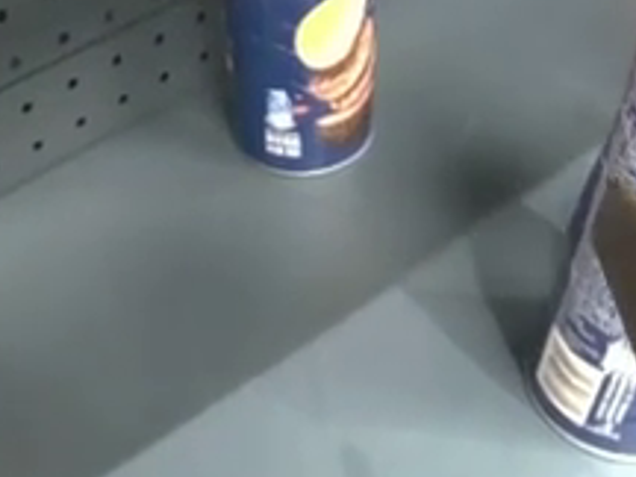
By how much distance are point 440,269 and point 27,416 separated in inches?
7.17

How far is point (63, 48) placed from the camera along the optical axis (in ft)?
1.396

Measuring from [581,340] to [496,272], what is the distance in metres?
0.088

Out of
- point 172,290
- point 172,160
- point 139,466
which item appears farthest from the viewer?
point 172,160

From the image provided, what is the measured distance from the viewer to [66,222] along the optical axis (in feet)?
1.437

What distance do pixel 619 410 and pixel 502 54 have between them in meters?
0.236

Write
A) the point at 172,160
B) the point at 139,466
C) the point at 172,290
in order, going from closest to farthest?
the point at 139,466
the point at 172,290
the point at 172,160

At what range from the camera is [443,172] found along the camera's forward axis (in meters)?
0.465

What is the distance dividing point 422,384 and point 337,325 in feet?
0.138

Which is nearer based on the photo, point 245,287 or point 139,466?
point 139,466

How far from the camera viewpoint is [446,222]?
17.44 inches

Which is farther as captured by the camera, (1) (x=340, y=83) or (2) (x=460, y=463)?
(1) (x=340, y=83)

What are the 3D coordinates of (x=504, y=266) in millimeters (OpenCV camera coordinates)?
(76, 12, 426)

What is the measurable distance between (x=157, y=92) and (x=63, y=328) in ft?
0.459

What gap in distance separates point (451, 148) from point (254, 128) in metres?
0.096

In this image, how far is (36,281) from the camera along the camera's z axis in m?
0.415

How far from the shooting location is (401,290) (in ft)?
1.364

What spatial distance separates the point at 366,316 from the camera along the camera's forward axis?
40.6 centimetres

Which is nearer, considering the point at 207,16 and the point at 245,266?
the point at 245,266

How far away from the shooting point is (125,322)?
401 millimetres

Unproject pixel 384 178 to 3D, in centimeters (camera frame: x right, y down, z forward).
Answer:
(2.9, -2.7, 46.1)

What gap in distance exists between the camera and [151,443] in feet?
1.189

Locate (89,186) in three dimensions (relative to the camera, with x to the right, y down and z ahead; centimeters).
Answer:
(-10.9, -2.4, 45.3)
